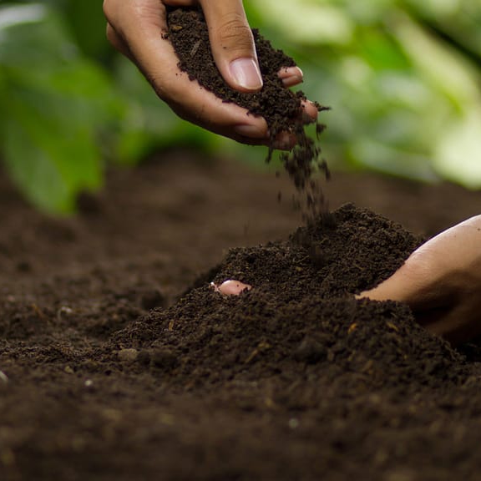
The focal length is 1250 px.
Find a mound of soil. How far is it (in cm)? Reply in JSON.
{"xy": [300, 315], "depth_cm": 88.4}
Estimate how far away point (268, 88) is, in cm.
94.1
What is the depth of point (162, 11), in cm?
96.5
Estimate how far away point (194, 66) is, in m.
0.939
